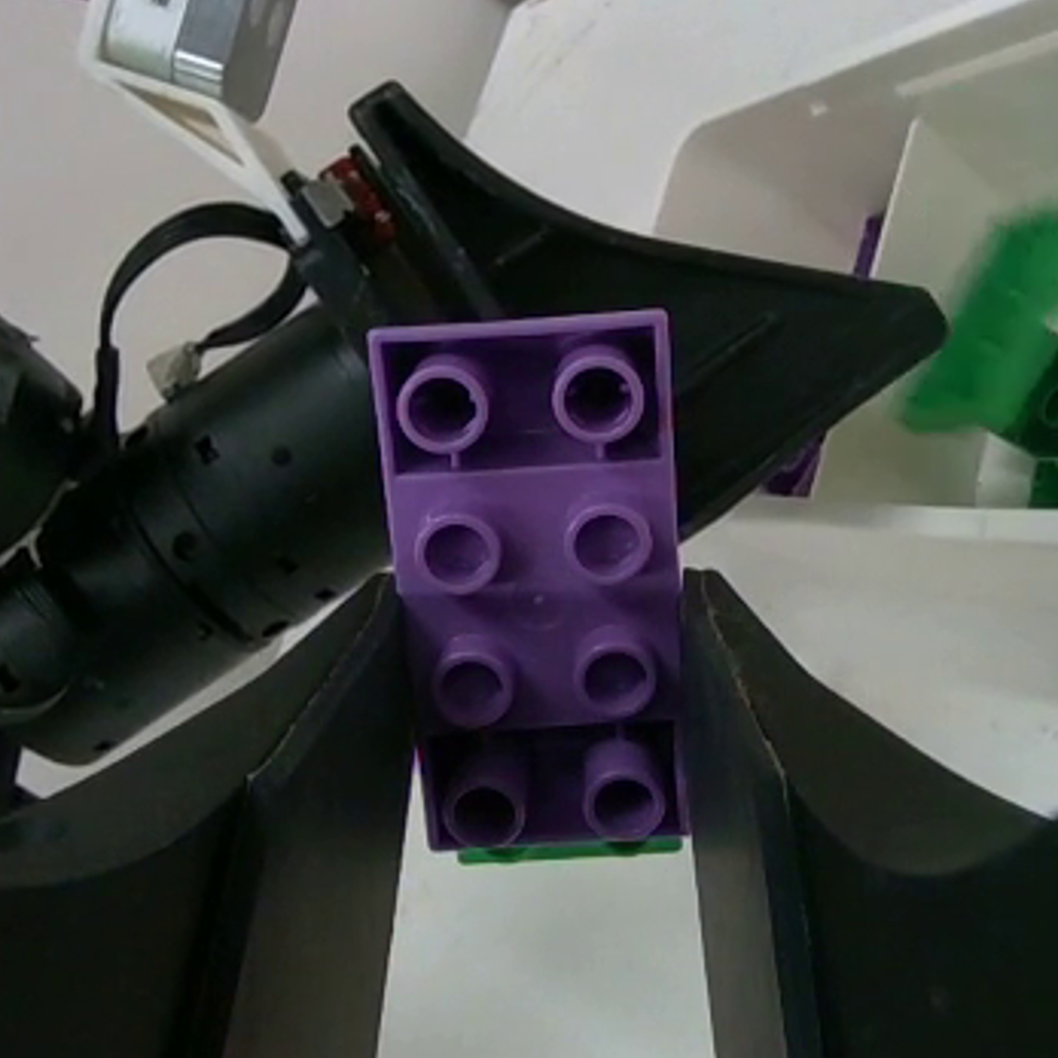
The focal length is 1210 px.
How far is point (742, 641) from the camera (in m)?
0.115
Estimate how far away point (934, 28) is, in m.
0.316
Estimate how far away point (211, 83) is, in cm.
21.6
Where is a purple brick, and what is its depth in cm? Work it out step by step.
Position in the image: (529, 571)
Edges: (518, 320), (545, 844)
Apparent size = sqrt((545 - 518)**2 + (844 - 320)**2) = 525 px
True size ~ 5.9 cm
Distance from the camera = focal length * true size / apparent size = 1210 * 5.9 / 525 = 13.6 cm
